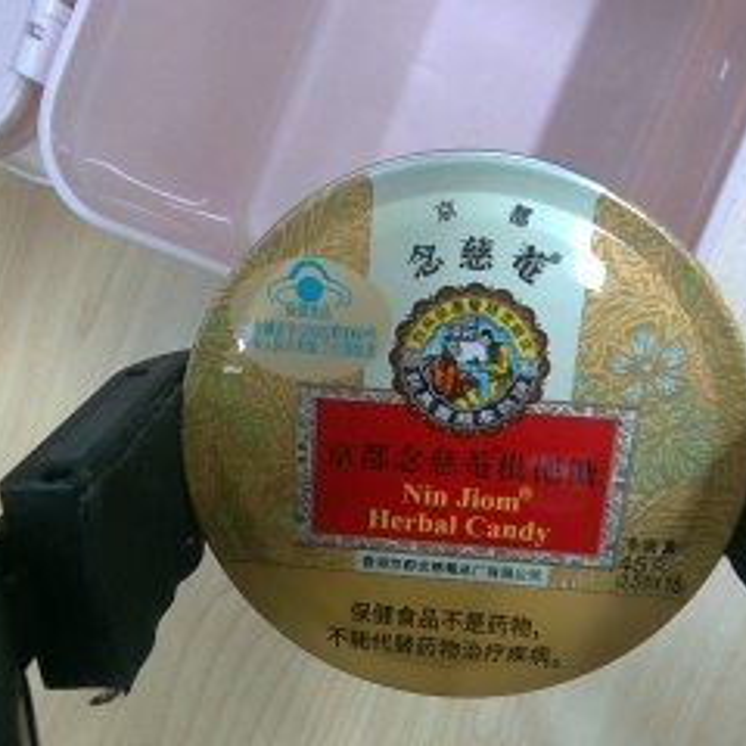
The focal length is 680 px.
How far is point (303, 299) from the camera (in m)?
0.08
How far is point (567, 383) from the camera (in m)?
0.08
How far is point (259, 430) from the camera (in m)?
0.08
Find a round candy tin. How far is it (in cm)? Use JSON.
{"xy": [467, 421], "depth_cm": 8.0}
